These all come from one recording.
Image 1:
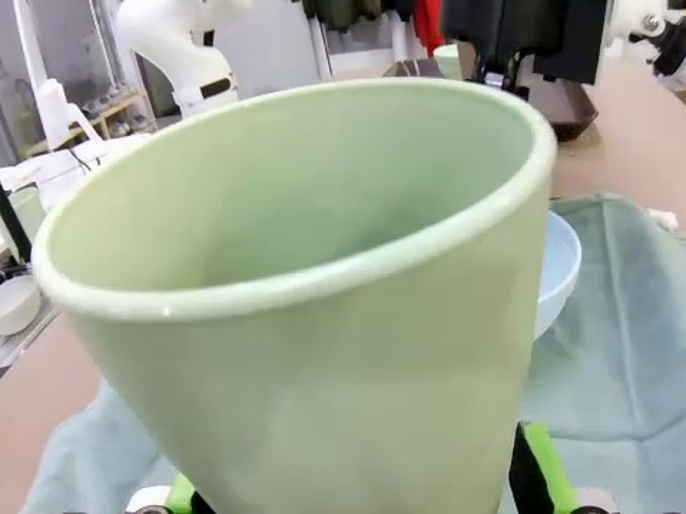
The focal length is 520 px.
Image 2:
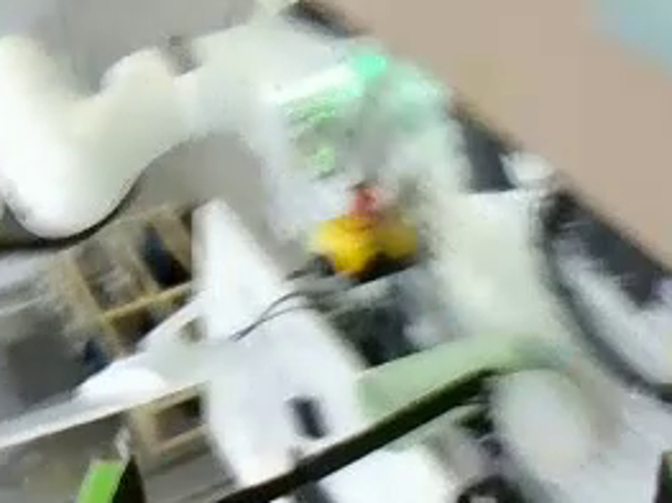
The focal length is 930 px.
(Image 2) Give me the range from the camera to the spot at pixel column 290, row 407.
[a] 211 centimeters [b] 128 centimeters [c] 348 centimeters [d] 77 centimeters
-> [b]
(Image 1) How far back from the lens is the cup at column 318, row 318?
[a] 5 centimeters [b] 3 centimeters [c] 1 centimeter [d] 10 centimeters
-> [a]
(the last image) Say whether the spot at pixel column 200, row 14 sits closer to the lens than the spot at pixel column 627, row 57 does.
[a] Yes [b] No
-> [b]
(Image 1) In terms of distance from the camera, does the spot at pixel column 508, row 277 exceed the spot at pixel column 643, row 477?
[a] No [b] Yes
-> [a]
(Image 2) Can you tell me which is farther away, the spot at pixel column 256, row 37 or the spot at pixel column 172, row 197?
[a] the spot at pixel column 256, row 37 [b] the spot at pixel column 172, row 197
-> [b]
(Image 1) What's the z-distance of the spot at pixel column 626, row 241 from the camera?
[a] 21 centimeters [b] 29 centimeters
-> [b]
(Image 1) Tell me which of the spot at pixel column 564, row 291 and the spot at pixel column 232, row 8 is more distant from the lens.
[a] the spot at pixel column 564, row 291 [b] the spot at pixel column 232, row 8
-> [b]
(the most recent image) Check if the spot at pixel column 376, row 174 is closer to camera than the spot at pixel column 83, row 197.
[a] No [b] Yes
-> [a]
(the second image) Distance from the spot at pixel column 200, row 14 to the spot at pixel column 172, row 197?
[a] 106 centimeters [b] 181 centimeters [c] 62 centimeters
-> [a]
